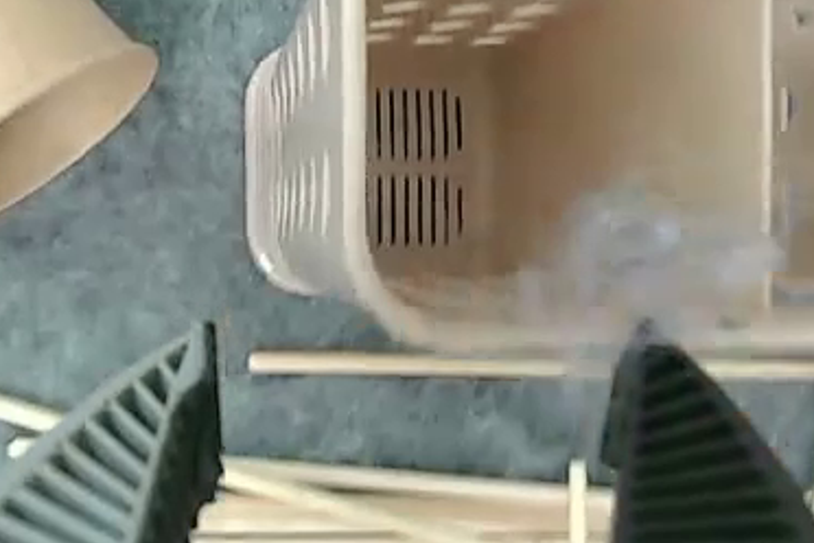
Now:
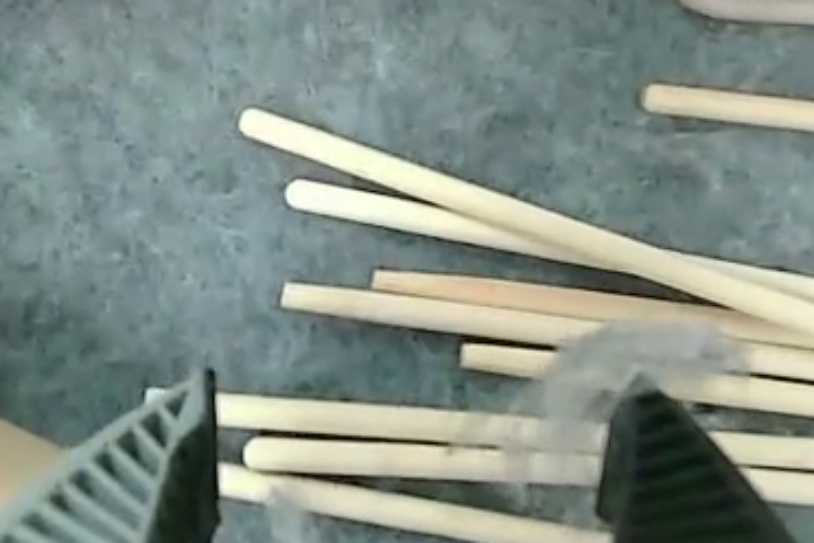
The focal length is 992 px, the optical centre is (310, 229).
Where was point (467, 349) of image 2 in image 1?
hidden
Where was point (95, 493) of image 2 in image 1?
on the gripper
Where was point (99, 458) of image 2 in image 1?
on the gripper
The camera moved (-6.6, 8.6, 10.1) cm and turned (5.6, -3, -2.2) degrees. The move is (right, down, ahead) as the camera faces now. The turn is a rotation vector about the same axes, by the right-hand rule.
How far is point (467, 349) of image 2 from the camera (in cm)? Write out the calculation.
Match in image 1: hidden, so can't triangulate
Depth by eye ~ 17.9 cm
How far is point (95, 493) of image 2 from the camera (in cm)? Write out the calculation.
Match in image 1: it moves with the camera, so can't triangulate
Depth by eye ~ 10.1 cm
